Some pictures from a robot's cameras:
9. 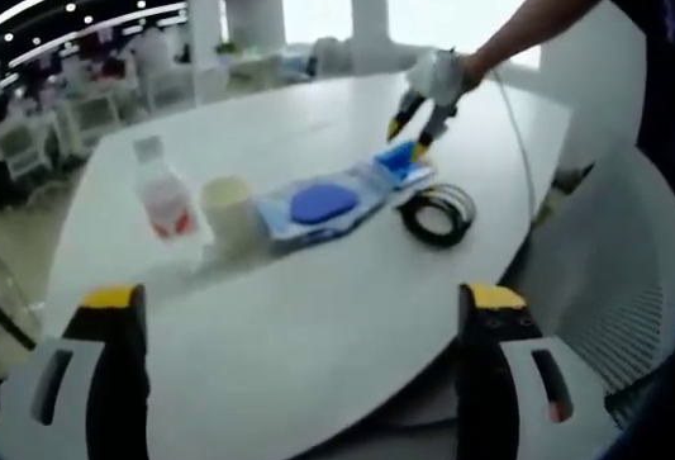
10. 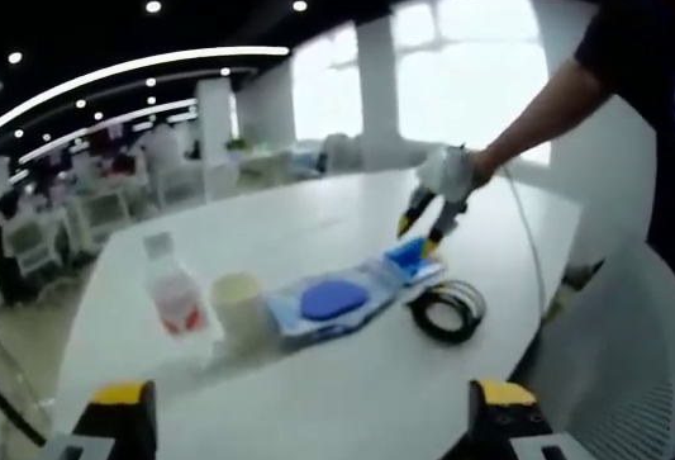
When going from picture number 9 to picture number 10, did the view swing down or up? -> up
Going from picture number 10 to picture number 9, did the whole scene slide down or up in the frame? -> up
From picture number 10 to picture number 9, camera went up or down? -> down
